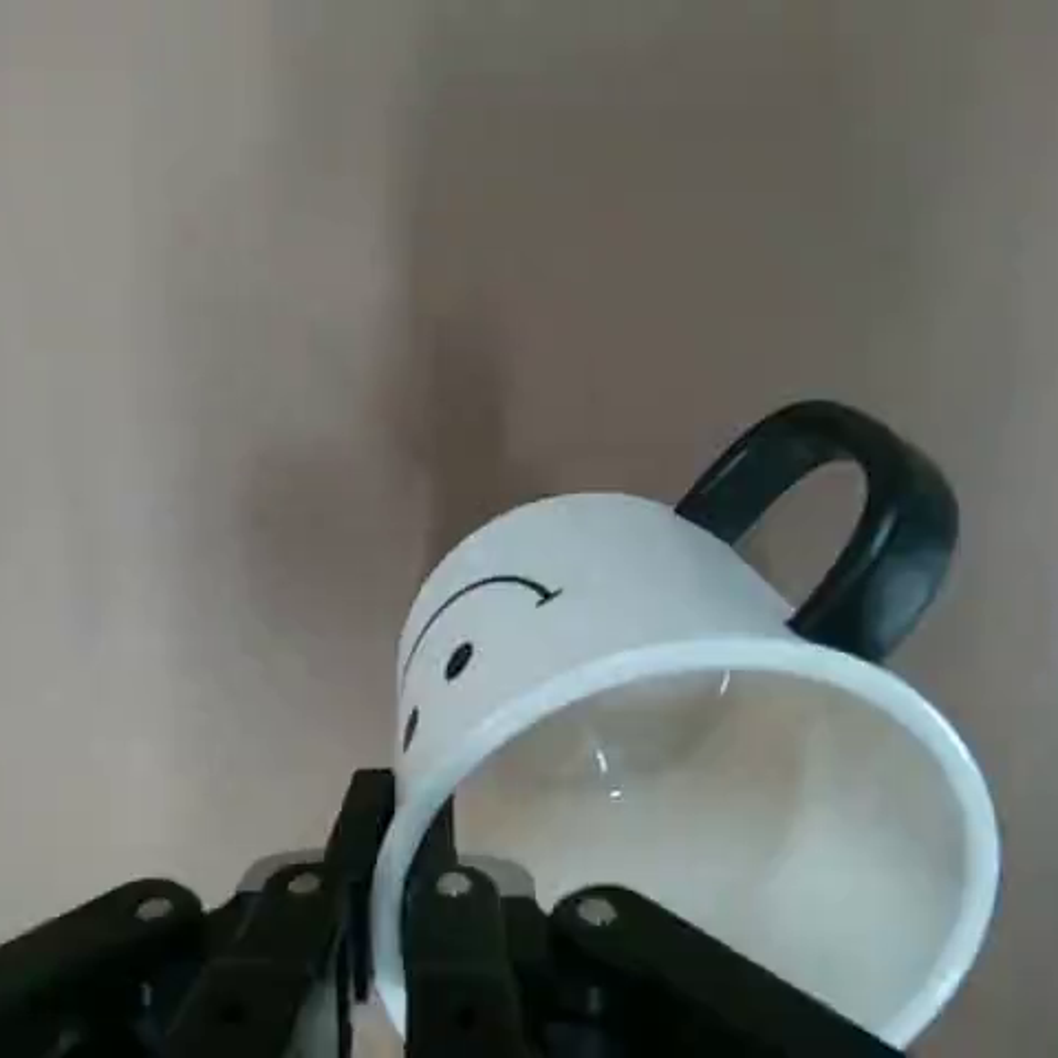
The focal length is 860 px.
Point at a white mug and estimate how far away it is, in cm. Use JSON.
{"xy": [635, 721], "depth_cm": 19.6}
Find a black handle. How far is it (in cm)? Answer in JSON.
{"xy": [880, 585], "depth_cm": 12.2}
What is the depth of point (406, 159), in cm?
20.4
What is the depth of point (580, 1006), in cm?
9.9
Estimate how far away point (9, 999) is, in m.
0.09
